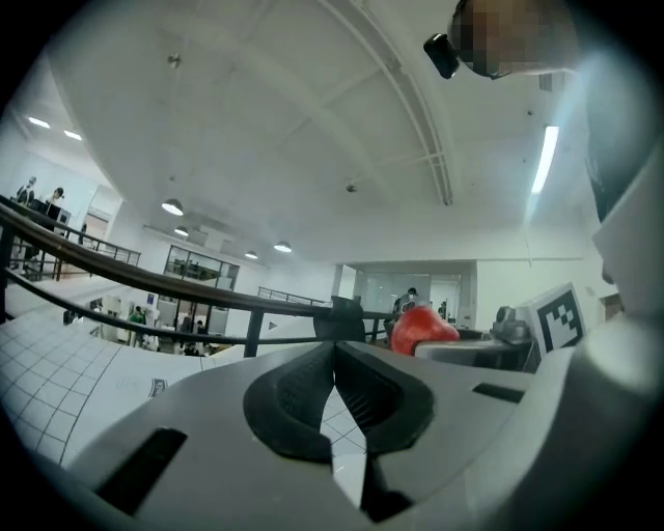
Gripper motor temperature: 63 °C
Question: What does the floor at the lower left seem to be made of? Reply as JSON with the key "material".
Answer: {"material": "tile"}

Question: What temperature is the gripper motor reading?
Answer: The gripper motor is reading 63 °C.

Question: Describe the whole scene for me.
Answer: This is a wide, round-edged view of a bright indoor space with white walls and a white ceiling with hanging lamps. A dark gripper is in front, with a shiny red object and a black-and-white square marker beyond it on the right. A person leans in at the upper right, and a few other people can be seen in the background.

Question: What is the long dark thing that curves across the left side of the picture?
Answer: It is a railing.

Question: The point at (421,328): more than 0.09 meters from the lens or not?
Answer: Yep

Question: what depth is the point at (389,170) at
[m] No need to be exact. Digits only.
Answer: 2.7

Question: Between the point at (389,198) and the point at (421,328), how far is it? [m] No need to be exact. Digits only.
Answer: 3.7

